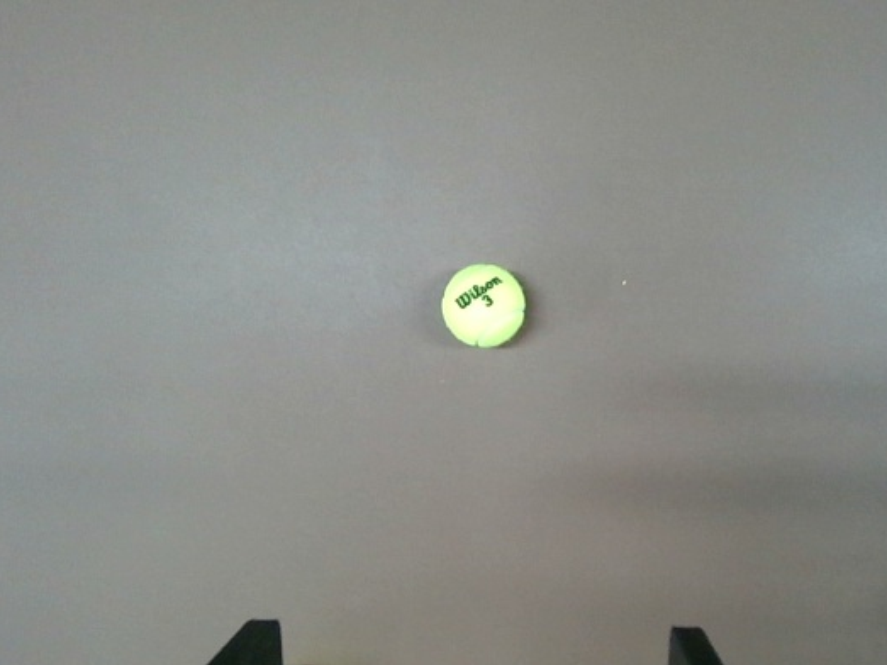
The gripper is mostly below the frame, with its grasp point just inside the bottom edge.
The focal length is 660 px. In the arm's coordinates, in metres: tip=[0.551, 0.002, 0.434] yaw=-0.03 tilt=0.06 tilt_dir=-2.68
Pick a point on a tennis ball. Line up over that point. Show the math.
Tennis ball: at (484, 304)
Where the gripper would land: (532, 426)
Offset right in the picture ≈ -0.034 m
Offset up in the picture ≈ 0.107 m
Picture right, in the arm's axes = (cos(yaw), sin(yaw)) = (cos(-0.03), sin(-0.03)) = (1.000, -0.030)
Picture up, in the arm's axes = (-sin(yaw), cos(yaw)) = (0.030, 1.000)
Move = offset right × picture right + offset up × picture up = -0.034 × (1.000, -0.030) + 0.107 × (0.030, 1.000) = (-0.031, 0.108) m
Target = tip + move = (0.551, 0.002) + (-0.031, 0.108) = (0.520, 0.110) m
Distance to move = √((-0.031)² + 0.108²) = 0.112 m
Lined up before moving (within 0.02 m)? 0.112 ≥ 0.02, so no
